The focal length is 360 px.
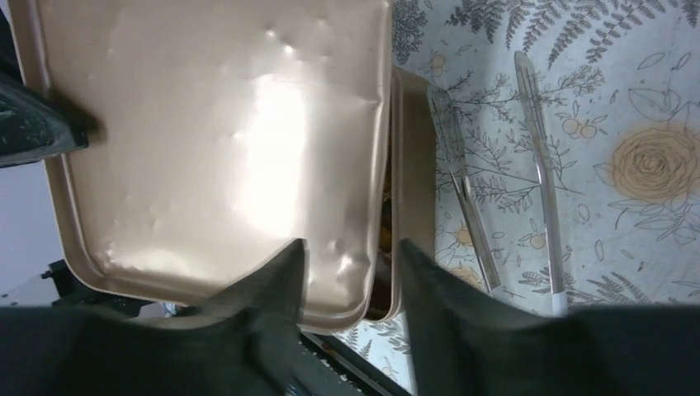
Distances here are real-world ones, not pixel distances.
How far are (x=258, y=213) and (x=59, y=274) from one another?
0.400 m

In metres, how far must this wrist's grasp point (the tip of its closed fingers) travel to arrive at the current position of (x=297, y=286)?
0.027

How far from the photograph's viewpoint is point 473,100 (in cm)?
25.7

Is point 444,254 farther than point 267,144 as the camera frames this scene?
Yes

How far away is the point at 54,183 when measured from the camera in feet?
0.660

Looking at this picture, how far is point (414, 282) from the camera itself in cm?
12.4

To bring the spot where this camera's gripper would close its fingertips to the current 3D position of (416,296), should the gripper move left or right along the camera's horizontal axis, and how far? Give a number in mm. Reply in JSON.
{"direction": "right", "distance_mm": 22}

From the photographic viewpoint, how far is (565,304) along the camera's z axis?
231 mm

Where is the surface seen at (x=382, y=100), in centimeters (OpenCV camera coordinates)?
(1.2, -4.2, 14.6)

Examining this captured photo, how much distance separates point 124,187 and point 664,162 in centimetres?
30.2

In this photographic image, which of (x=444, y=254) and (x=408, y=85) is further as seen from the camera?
(x=444, y=254)

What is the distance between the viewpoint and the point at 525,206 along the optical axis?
24.2cm

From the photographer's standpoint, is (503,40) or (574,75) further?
(503,40)

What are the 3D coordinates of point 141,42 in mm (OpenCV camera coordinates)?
(-102, -77, 170)

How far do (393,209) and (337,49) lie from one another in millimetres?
121

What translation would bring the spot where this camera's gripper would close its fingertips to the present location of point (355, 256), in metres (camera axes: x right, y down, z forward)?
(0.002, 0.008, 0.022)

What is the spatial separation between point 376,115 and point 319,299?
0.098m

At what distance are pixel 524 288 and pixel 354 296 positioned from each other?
13.6cm

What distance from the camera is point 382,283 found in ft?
0.891

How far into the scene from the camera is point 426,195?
10.60 inches

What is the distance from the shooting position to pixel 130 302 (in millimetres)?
452

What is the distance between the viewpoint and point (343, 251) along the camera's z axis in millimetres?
173

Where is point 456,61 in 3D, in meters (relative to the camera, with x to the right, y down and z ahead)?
(0.076, -0.104, 0.263)

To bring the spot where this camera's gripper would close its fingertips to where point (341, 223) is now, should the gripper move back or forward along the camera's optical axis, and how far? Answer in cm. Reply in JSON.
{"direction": "forward", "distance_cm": 1.9}

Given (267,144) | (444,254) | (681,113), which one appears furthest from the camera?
(444,254)

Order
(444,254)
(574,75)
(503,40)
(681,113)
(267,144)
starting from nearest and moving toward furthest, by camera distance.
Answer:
(267,144)
(681,113)
(574,75)
(503,40)
(444,254)

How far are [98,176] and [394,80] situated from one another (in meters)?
0.185
